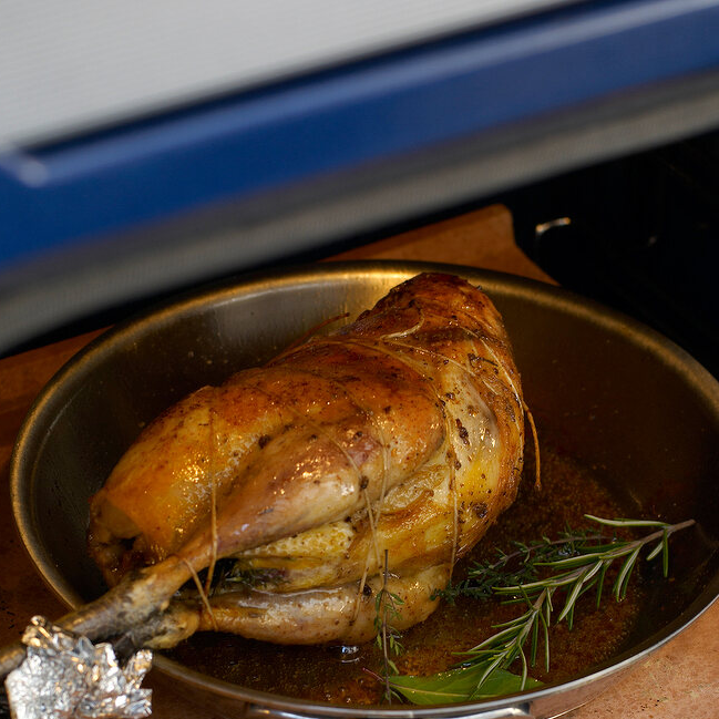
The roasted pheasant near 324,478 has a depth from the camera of 64.9 centimetres.
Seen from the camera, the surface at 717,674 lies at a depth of 71.6 centimetres.
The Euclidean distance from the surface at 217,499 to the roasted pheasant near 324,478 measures 4.2 centimetres.
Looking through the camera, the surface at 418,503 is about 69.0 centimetres away.
